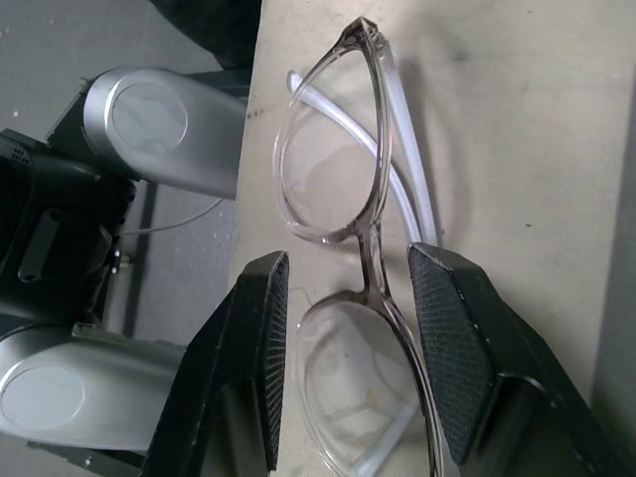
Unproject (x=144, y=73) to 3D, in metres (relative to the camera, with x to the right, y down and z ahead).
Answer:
(-0.131, -0.130, 0.306)

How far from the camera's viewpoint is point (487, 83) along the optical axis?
0.111 metres

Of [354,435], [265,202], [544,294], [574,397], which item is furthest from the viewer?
[265,202]

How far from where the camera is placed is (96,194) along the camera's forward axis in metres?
0.310

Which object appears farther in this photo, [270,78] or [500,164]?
[270,78]

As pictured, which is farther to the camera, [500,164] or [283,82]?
[283,82]

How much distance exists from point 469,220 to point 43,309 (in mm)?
300

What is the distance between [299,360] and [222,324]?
0.212ft

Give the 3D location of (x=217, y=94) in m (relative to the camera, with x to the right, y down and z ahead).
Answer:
(-0.081, -0.123, 0.335)

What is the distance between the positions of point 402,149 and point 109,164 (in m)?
0.272

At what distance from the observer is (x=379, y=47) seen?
0.117 meters

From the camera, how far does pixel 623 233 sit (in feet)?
0.298

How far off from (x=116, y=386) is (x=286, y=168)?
10.49 inches

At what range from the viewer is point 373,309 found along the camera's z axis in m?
0.116

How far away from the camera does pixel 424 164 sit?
11.4cm

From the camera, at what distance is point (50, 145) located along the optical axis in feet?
0.987

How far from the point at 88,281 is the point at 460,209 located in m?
0.296

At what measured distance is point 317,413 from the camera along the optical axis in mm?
124

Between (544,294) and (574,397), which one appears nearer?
(574,397)

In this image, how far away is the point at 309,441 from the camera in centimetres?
12.4

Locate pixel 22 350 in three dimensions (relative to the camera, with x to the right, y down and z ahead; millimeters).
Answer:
(-205, 79, 276)

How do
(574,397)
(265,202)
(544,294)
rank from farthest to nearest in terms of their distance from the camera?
(265,202)
(544,294)
(574,397)
